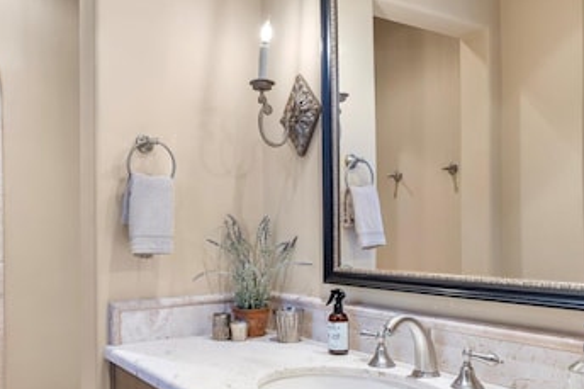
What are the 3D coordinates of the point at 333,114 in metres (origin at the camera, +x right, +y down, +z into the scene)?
(0.12, -0.24, 1.63)

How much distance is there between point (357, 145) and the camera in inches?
62.0

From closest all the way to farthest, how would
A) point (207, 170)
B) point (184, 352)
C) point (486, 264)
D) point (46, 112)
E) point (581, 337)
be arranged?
1. point (581, 337)
2. point (486, 264)
3. point (184, 352)
4. point (207, 170)
5. point (46, 112)

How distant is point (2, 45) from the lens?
7.46 feet

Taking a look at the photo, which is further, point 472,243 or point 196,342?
point 196,342

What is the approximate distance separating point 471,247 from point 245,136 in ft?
3.04

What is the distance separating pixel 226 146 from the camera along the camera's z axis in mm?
1844

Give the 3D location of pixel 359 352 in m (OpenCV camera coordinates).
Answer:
(0.19, 0.45, 1.46)

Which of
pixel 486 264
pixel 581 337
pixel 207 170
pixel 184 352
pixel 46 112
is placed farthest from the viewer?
pixel 46 112

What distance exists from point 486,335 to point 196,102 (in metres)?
1.16

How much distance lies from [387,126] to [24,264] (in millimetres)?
1755

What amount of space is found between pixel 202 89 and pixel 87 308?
0.83 meters

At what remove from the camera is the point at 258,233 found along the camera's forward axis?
1858 millimetres

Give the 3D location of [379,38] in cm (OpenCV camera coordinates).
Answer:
(24, -44, 152)

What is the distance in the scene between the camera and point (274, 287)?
6.00 ft

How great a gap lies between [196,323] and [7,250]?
3.64 feet

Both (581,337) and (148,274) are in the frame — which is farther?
(148,274)

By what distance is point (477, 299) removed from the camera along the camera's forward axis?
122 cm

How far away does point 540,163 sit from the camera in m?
1.14

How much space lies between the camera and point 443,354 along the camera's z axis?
4.09 feet

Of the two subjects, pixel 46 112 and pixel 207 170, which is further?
pixel 46 112

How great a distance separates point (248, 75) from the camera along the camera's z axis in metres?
1.92

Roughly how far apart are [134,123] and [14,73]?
1052 mm
